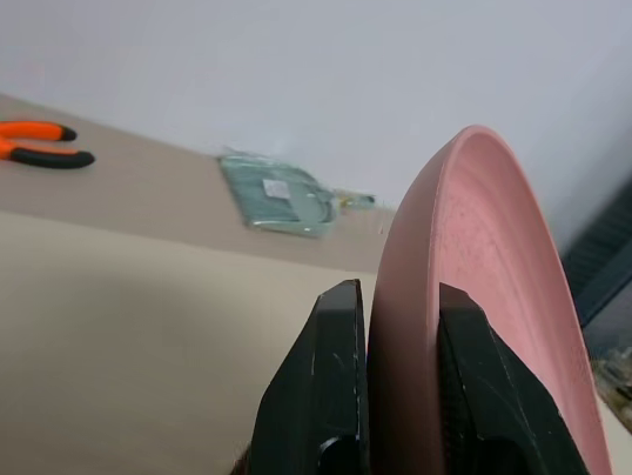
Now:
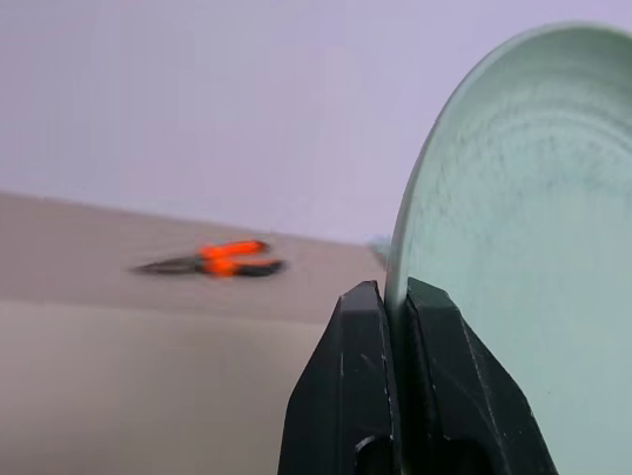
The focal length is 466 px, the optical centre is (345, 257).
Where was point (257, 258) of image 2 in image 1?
[57, 145]
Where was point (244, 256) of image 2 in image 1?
[37, 141]
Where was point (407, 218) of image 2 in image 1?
moved
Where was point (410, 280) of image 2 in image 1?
on the gripper
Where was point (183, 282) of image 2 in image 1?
out of view
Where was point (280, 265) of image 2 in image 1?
[87, 158]
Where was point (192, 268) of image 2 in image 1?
out of view
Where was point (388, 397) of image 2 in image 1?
on the gripper
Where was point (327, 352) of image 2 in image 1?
on the gripper
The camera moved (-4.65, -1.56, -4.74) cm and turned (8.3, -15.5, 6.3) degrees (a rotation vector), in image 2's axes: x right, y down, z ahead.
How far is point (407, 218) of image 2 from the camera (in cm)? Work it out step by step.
In image 1: it moved, so can't triangulate
Depth by eye ≈ 9.4 cm
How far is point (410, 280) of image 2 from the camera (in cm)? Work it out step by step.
In image 1: it moves with the camera, so can't triangulate
Depth by eye ≈ 9.1 cm
